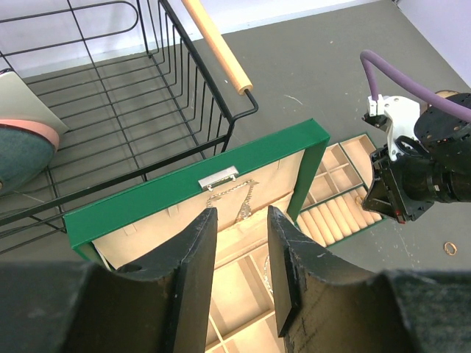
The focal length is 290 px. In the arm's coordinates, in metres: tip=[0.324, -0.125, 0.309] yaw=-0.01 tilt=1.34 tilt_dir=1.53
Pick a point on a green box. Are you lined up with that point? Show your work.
Green box: at (123, 209)
Going straight down, the gripper lands at: (210, 281)
Gap right in the picture ≈ -0.078 m
Gap up in the picture ≈ 0.024 m
Picture right, in the arm's axes = (cos(yaw), sin(yaw)) = (cos(-0.01), sin(-0.01)) = (1.000, -0.010)
Picture up, in the arm's axes = (-sin(yaw), cos(yaw)) = (0.010, 1.000)
Move = gap right × picture right + gap up × picture up = -0.078 × (1.000, -0.010) + 0.024 × (0.010, 1.000) = (-0.078, 0.025) m
Target = tip + move = (0.324, -0.125) + (-0.078, 0.025) = (0.246, -0.100) m
Distance to move = √((-0.078)² + 0.025²) = 0.082 m
Lined up (within 0.02 m)? 0.082 ≥ 0.02, so no
